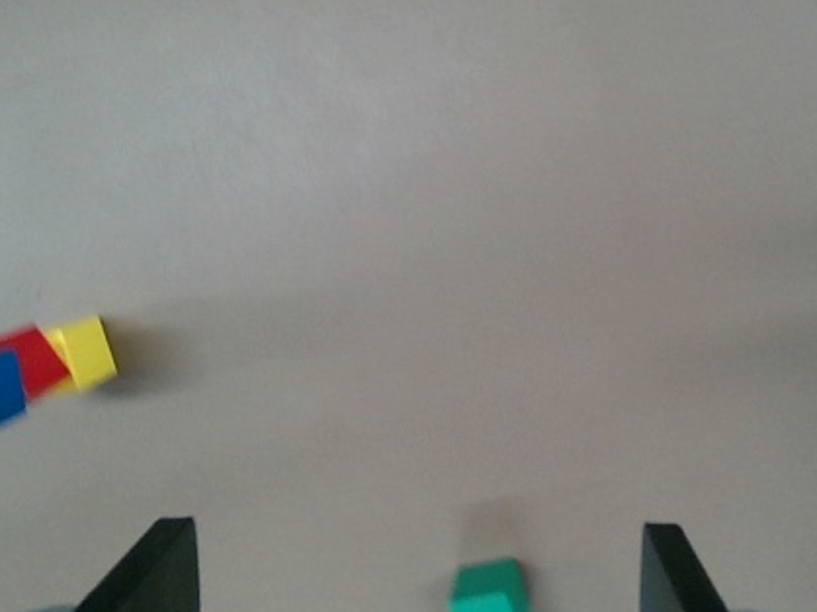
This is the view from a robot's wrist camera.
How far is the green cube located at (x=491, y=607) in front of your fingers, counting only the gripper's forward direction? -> The green cube located at (x=491, y=607) is 37.3 cm ahead.
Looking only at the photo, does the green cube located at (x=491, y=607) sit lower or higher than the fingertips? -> In the photo, the green cube located at (x=491, y=607) appears lower than the fingertips.
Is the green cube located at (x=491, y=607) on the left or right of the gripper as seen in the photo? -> The green cube located at (x=491, y=607)? right.
